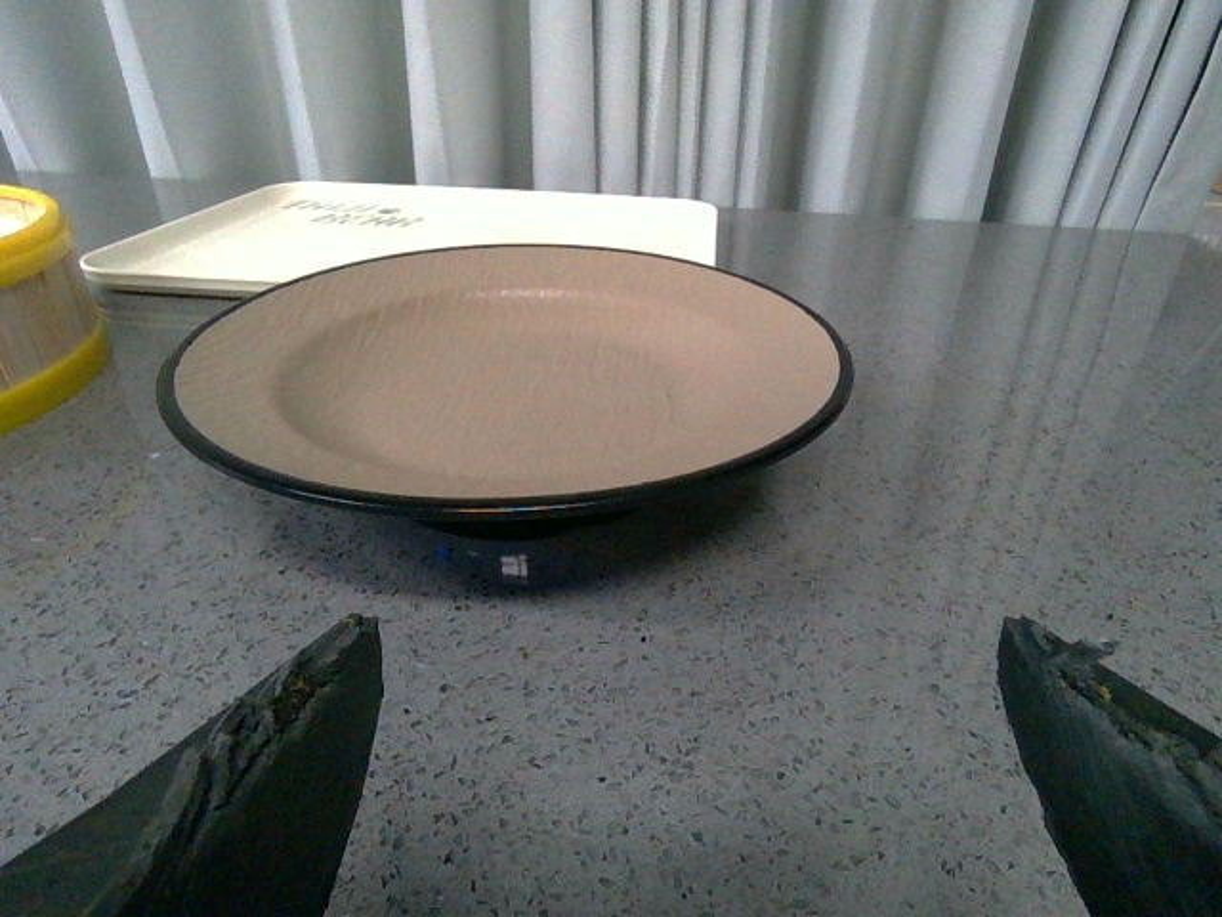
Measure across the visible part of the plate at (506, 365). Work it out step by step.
True size ~ 20.1 cm
Opposite edges: (157, 390), (850, 390)
Apparent size = 850 - 157 = 693 px
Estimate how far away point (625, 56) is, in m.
0.620
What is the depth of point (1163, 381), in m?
0.375
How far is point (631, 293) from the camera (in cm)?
33.5
